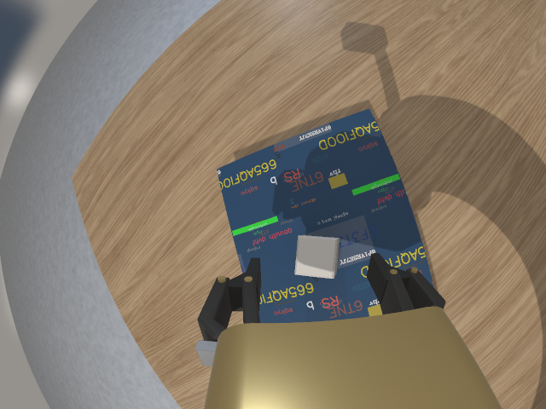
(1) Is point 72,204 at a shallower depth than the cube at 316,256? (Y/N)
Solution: N.
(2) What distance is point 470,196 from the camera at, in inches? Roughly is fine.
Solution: About 8 in.
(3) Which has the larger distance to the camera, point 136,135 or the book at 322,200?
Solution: It would be point 136,135.
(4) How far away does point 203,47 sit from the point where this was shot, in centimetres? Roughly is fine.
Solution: Close to 34 cm.
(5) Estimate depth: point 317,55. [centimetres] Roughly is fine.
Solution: Estimated at 27 cm.
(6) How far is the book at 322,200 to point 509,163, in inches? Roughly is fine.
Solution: 9 in
